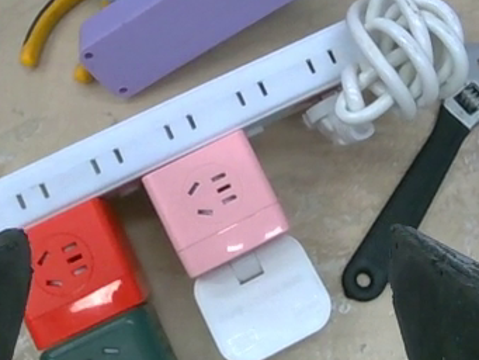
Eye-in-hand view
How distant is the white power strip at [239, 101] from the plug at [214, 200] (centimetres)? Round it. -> 5 centimetres
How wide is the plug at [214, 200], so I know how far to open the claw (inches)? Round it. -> 2 inches
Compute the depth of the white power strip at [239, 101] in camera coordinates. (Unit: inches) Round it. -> 13 inches
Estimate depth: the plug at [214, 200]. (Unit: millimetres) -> 315 millimetres
